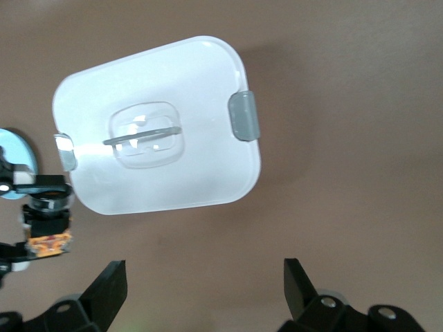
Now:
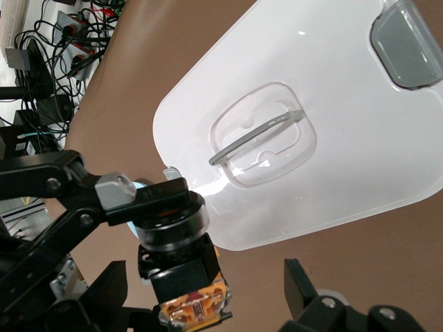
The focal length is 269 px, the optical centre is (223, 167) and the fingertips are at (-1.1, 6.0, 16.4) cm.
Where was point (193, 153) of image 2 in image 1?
[89, 130]
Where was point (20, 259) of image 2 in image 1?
out of view
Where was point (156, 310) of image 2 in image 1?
[23, 242]
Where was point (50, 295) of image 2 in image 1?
out of view
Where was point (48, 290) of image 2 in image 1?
out of view
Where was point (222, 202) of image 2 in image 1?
[104, 174]
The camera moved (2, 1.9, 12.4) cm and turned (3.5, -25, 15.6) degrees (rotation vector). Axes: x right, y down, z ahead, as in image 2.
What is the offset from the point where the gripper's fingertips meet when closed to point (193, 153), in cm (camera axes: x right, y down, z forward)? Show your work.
In image 1: (89, 130)
Lens distortion: small, but there's too little parallax to triangulate reliably
Depth: about 36.6 cm
Right of the camera = (x - centre x) * depth / focal length = (193 - 223) * 36.6 / 269 = -4.1 cm
Down from the camera = (y - centre y) * depth / focal length = (153 - 167) * 36.6 / 269 = -1.9 cm
Offset = (right, down, depth) - fingertips = (-4.1, -1.9, 36.6) - (-1.1, 6.0, 16.4) = (-3.0, -7.9, 20.2) cm
Would closing now pinch that exact spot? no
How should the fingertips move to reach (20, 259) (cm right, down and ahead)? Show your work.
In image 1: out of view, so can't triangulate
Depth: about 15.8 cm
Right of the camera: about -12.1 cm
Down from the camera: about 5.5 cm
Offset = (right, down, depth) - fingertips = (-12.1, 5.5, 15.8) - (-1.1, 6.0, 16.4) = (-11.0, -0.5, -0.6) cm
Would closing now pinch that exact spot? no
